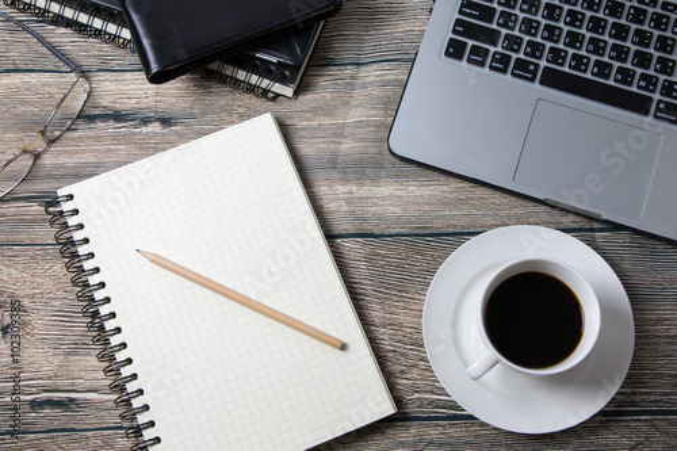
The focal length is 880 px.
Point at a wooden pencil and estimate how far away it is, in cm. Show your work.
Position in the image: (243, 298)
Edges: (137, 249), (343, 347)
Size in the image = sqrt((343 - 137)**2 + (347 - 249)**2) = 228 px
True size ~ 17.4 cm
Distance = focal length * true size / size in the image = 880 * 17.4 / 228 = 67.2 cm
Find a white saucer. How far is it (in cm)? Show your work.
Position in the image: (509, 383)
Edges: (439, 270), (607, 400)
Size in the image = sqrt((607 - 439)**2 + (400 - 270)**2) = 212 px
True size ~ 15.7 cm
Distance = focal length * true size / size in the image = 880 * 15.7 / 212 = 65.2 cm
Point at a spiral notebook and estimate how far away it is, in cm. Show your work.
Position in the image: (205, 331)
Edges: (132, 165), (313, 444)
Size in the image = sqrt((313 - 132)**2 + (444 - 165)**2) = 333 px
True size ~ 25.7 cm
Distance = focal length * true size / size in the image = 880 * 25.7 / 333 = 67.9 cm
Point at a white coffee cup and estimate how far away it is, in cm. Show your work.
Position in the image: (496, 321)
Edges: (466, 369), (588, 282)
Size in the image = sqrt((588 - 466)**2 + (369 - 282)**2) = 150 px
True size ~ 10.5 cm
Distance = focal length * true size / size in the image = 880 * 10.5 / 150 = 61.6 cm
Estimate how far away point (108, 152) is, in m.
0.707
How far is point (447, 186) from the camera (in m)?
0.690
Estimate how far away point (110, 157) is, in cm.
70.6
